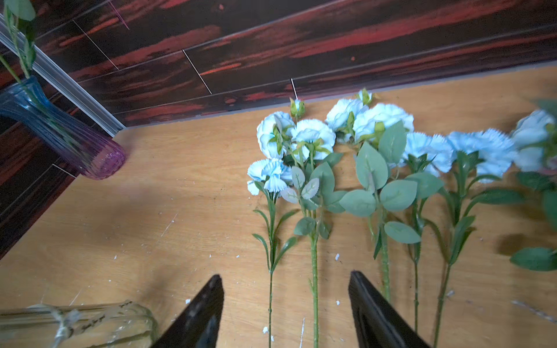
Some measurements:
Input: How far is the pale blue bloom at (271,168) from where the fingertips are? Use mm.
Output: The pale blue bloom at (271,168) is 201 mm away.
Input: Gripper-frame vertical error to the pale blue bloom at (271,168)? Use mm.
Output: For the arm to point straight at the pale blue bloom at (271,168), its up/down shift in the gripper frame is 36 mm down.
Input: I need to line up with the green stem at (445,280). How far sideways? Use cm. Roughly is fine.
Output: 16 cm right, roughly.
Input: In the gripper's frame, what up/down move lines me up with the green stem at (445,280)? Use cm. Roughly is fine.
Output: The up/down move of the end effector in its own frame that lines it up with the green stem at (445,280) is 9 cm down.
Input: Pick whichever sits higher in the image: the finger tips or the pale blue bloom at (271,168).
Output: In the image, the pale blue bloom at (271,168) appears higher than the finger tips.
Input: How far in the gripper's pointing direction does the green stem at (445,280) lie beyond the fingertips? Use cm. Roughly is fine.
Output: Estimated 7 cm.
